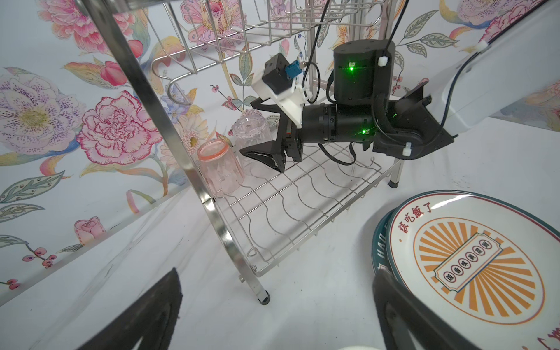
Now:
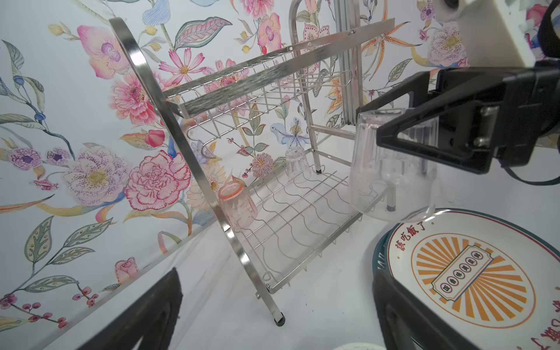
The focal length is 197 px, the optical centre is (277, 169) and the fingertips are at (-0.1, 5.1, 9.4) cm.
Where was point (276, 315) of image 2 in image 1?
[261, 295]
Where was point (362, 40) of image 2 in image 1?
out of view
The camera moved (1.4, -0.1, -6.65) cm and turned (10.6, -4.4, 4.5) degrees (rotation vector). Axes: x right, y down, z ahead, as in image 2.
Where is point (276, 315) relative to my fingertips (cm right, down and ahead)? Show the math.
Same point in image 1: (261, 295)
Lens distortion: small
With the camera's turn undone = (261, 295) rotated by (-10.6, 4.4, -4.5) degrees = (288, 354)
Disparity in y = 354 - 315 = 39 px
Pixels from centre = 354 - 169 = 185 px
Depth = (focal length * move down - pixels from centre * move ahead) / disparity = (197 * (-0.1) - 185 * (-6.65)) / 39 = (-19.7 - (-1230.25)) / 39 = 1210.55 / 39 = 31.0 cm
Right of the camera: about -0.1 cm
Down from the camera: about 21.4 cm
Offset = (right, down, depth) - fingertips = (-0.1, 21.4, 31.0) - (-0.1, 5.1, 9.4) = (0.0, 16.3, 21.6) cm
Between the fingers? no
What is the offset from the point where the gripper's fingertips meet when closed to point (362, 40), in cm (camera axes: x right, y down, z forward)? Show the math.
Same point in image 1: out of view, so can't triangulate
Depth: about 23.8 cm
Right of the camera: about 10.4 cm
Down from the camera: about -14.6 cm
Offset = (right, down, depth) - fingertips = (10.4, -14.6, 23.8) - (-0.1, 5.1, 9.4) = (10.5, -19.7, 14.4) cm
Between the fingers? no
